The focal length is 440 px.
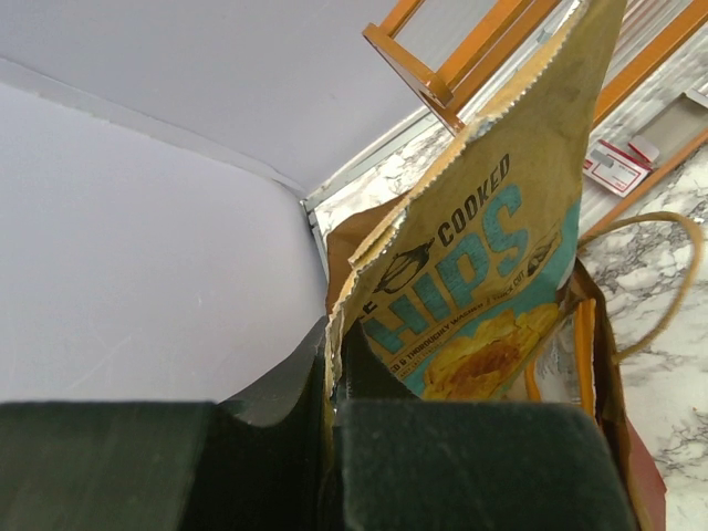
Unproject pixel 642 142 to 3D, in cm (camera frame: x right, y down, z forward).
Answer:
(31.7, -14.4, 47.8)

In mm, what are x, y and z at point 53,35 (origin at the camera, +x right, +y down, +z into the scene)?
(-316, -244, 446)

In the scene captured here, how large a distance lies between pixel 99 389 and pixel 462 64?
402 mm

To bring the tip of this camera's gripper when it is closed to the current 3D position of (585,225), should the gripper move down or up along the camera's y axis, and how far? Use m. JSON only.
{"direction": "up", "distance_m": 0.073}

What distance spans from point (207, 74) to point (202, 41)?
46 mm

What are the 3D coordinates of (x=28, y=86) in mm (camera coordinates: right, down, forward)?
(-360, -201, 468)

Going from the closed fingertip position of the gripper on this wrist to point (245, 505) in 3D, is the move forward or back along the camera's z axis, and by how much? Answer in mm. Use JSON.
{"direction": "back", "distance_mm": 108}

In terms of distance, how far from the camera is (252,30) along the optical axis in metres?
0.50

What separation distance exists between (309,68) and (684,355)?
0.55 m

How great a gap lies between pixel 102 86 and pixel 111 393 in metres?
0.36

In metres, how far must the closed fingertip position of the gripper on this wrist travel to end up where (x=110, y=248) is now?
0.40

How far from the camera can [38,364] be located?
0.35 meters

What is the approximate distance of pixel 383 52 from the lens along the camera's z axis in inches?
13.61

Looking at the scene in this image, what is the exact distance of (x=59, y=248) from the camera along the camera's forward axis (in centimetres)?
41.2

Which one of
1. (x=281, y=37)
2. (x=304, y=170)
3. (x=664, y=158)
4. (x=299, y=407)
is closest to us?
(x=299, y=407)

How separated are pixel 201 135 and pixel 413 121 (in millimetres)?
327

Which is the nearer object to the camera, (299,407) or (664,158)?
(299,407)

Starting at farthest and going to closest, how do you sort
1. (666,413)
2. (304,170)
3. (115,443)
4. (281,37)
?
1. (304,170)
2. (281,37)
3. (666,413)
4. (115,443)

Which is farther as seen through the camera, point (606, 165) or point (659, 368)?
point (606, 165)

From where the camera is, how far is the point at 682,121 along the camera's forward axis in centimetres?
47.0

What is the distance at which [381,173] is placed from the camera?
2.343 feet

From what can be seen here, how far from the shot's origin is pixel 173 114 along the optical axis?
0.58 meters

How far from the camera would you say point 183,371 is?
0.45 meters

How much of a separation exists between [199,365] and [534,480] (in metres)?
0.48

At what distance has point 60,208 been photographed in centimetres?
43.2

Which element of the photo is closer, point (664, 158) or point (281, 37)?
point (664, 158)

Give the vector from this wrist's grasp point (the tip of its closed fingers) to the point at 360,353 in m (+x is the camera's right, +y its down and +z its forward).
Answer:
(0.008, 0.001, -0.044)
